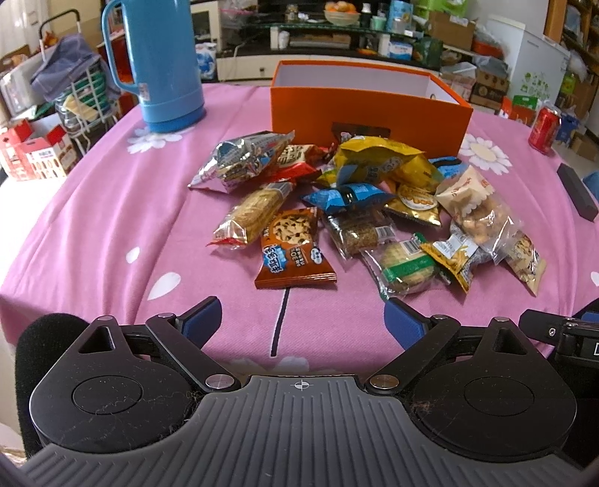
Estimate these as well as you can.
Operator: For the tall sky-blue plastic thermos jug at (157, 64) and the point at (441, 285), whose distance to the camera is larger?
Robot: The tall sky-blue plastic thermos jug at (157, 64)
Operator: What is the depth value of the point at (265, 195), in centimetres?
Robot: 27.4 centimetres
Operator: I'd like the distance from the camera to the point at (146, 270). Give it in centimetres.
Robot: 24.8 centimetres
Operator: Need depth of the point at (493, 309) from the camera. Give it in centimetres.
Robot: 22.5 centimetres
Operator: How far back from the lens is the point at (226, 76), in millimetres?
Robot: 1452 millimetres
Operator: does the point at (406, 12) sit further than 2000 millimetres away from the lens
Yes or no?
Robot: No
